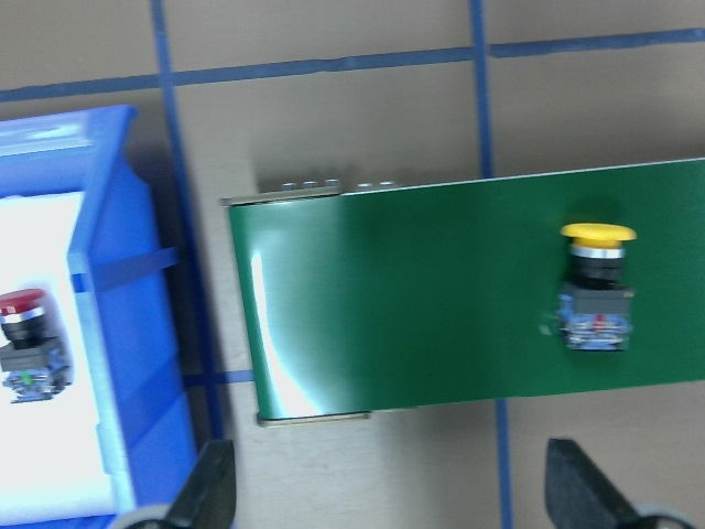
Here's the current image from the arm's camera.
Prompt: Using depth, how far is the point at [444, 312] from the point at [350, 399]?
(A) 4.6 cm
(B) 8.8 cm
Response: B

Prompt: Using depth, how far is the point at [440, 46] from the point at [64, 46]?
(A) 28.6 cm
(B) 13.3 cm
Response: A

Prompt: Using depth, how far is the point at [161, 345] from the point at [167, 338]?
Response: 1.4 cm

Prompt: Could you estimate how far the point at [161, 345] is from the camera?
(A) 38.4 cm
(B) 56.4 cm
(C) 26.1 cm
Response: A

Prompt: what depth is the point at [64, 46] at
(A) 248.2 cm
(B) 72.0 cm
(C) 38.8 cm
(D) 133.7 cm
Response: C

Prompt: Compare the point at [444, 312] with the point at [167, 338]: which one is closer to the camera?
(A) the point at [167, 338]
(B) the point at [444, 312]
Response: B

